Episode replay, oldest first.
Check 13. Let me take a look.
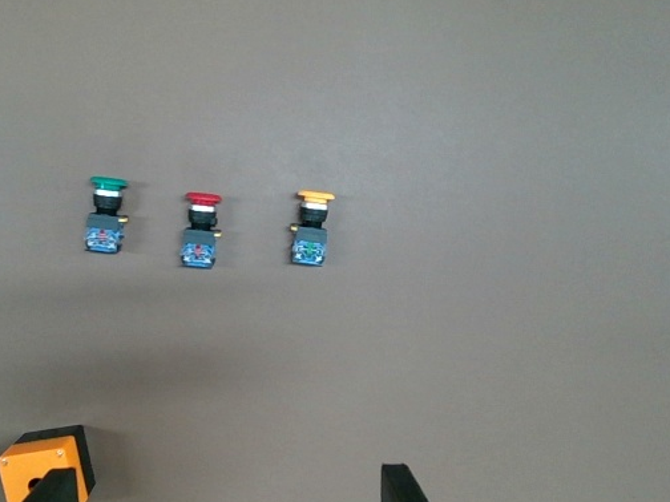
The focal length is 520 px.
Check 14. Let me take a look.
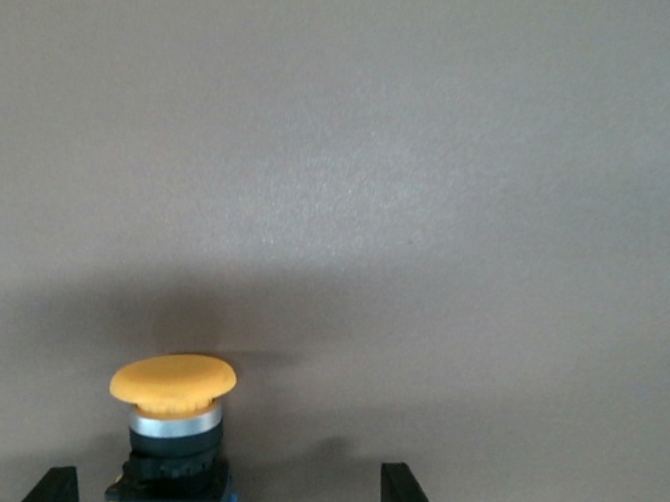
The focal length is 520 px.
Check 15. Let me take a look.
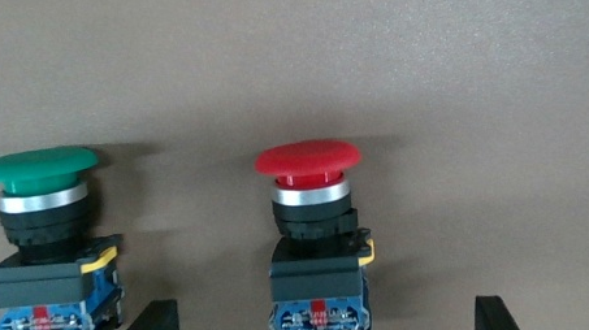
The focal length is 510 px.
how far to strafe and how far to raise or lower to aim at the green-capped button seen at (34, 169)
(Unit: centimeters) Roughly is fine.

10 cm left; 4 cm up

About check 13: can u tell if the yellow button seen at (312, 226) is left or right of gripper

right

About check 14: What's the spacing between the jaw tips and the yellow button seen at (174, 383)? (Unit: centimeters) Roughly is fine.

~4 cm

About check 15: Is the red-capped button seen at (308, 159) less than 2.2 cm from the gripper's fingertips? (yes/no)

no

